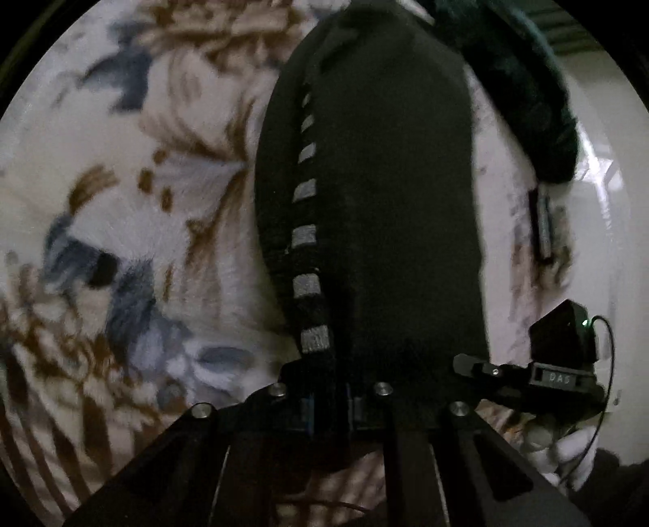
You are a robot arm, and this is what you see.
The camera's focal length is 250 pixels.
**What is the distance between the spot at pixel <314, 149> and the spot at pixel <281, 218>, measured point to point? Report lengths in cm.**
The distance is about 4.3 centimeters.

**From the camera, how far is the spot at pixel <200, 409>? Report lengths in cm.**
The spot at pixel <200, 409> sits about 6.5 centimeters away.

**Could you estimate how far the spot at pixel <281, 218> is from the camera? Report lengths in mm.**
About 126 millimeters.

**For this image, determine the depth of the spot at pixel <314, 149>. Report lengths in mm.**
About 126 millimeters.

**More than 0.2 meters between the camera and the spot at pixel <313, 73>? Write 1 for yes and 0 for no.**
0

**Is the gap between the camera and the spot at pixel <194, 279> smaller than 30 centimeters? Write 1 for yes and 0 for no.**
1

